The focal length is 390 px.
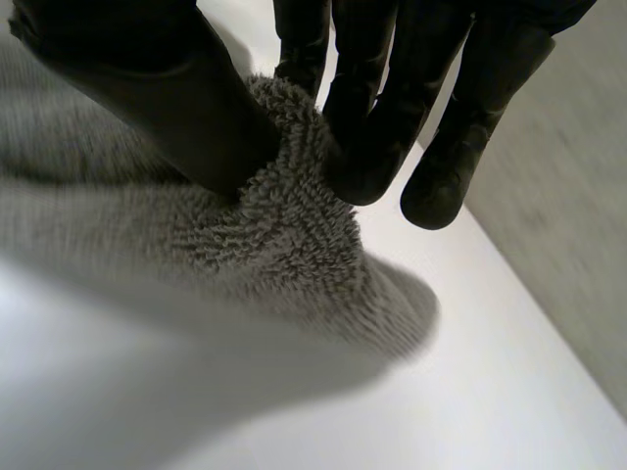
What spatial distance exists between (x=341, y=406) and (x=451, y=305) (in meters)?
0.219

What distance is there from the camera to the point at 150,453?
15.8 cm

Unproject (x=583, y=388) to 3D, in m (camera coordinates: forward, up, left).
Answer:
(0.497, -0.204, -0.356)

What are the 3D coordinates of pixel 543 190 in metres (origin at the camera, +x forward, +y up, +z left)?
(0.568, 0.061, -0.346)

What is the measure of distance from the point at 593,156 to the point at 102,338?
2.025ft

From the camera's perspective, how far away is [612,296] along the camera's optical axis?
0.520 meters

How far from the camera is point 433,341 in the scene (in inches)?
13.33

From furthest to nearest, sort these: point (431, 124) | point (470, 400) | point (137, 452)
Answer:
1. point (431, 124)
2. point (470, 400)
3. point (137, 452)

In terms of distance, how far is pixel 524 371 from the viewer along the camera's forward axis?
0.421 meters

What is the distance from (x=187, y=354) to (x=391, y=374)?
152 mm

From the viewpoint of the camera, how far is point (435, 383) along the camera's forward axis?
1.002ft

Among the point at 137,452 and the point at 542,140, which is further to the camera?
the point at 542,140

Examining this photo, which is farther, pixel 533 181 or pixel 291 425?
pixel 533 181

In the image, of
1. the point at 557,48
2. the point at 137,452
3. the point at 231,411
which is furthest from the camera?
the point at 557,48

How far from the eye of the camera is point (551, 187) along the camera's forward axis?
561 mm

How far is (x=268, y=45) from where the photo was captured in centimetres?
52.5

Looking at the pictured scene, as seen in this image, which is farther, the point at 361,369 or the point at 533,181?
the point at 533,181

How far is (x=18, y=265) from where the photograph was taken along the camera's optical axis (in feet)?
0.554

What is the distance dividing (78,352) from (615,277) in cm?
62.2

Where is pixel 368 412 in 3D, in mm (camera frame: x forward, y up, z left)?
(240, -113, -37)

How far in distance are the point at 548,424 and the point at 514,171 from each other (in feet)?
1.188

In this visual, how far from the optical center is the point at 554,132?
55.5 centimetres

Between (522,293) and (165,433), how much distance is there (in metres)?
0.550
